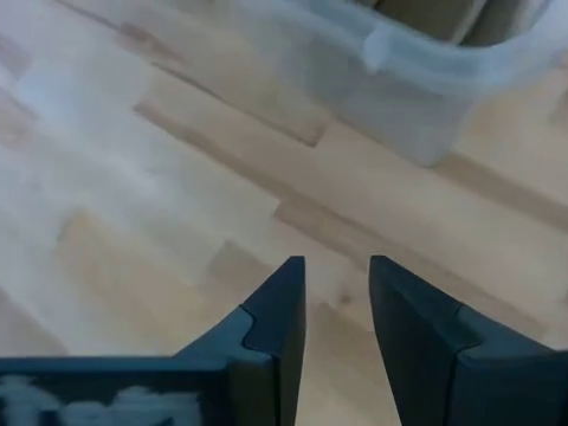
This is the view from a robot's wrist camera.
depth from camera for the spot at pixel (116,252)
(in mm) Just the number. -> 304
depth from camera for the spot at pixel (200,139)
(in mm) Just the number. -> 306
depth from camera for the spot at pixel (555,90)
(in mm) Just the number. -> 245
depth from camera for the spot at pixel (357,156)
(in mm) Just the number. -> 270
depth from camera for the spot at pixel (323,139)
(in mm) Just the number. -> 280
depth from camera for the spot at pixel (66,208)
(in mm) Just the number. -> 324
